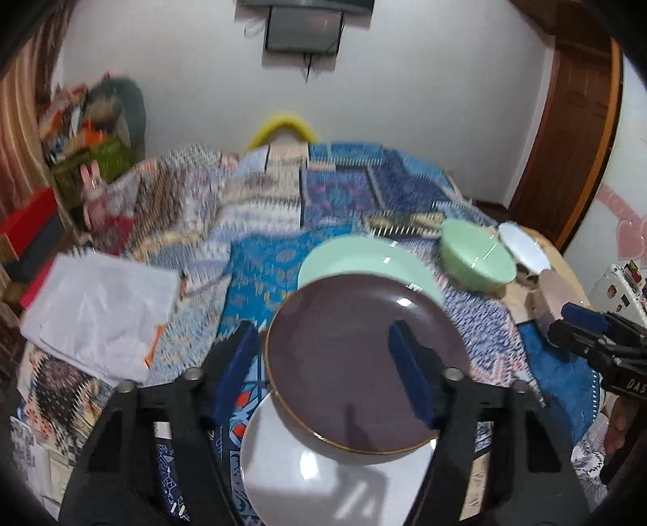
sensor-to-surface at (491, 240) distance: 36.1cm
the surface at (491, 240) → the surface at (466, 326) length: 19.2cm
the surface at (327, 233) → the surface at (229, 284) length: 17.3cm
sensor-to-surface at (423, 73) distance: 115.6cm
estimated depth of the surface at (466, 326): 26.2cm
